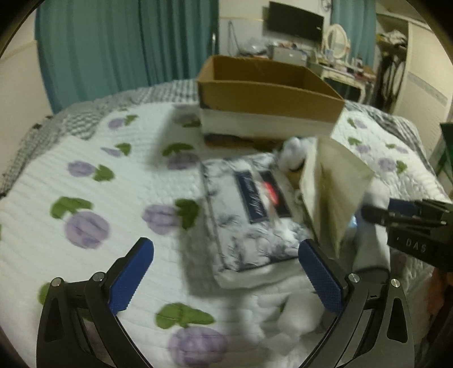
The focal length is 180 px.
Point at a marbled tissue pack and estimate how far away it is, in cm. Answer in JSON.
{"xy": [252, 209], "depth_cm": 13.2}
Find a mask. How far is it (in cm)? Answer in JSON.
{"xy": [334, 184], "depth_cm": 13.7}
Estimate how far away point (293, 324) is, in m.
0.10
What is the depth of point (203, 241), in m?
0.18
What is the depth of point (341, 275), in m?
0.06
